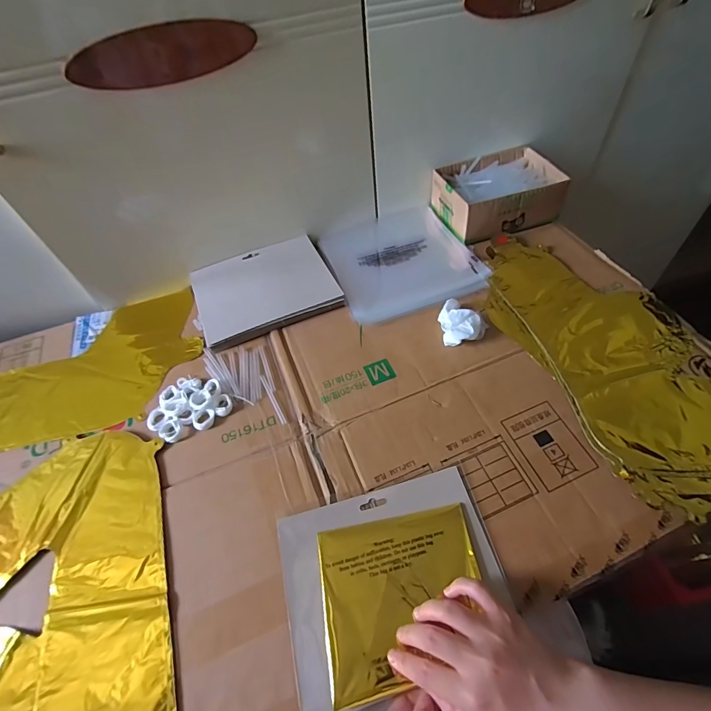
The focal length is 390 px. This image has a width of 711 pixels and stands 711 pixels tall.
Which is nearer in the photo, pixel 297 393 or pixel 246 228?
pixel 297 393

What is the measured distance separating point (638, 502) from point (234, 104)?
74.3 centimetres

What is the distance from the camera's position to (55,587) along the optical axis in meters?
0.383

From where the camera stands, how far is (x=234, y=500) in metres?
0.417

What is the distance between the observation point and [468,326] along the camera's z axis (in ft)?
1.633

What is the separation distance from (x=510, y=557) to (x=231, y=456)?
0.316m

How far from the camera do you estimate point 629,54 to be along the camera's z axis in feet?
2.084

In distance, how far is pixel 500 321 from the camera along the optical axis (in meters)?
0.539

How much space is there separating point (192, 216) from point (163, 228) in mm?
50

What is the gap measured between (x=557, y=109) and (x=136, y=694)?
99.3 cm

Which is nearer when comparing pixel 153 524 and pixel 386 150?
pixel 153 524

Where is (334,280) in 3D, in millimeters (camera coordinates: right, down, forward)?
(-28, -110, 599)

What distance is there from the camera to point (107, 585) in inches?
14.89

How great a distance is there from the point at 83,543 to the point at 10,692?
0.117 meters

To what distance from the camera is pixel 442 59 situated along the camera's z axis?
66.6cm

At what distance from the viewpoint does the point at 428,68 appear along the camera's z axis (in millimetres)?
664

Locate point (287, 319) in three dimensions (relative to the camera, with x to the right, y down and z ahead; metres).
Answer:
(-0.093, -0.049, 0.565)

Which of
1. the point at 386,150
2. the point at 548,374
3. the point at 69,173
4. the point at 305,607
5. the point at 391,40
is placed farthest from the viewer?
the point at 386,150

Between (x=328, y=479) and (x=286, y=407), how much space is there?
0.108m

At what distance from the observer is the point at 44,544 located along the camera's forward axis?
411 millimetres

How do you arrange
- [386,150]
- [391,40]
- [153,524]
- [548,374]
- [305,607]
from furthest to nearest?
[386,150], [391,40], [548,374], [153,524], [305,607]

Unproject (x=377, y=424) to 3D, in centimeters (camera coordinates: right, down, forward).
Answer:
(2.8, 8.2, 45.5)

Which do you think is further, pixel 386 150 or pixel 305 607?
pixel 386 150
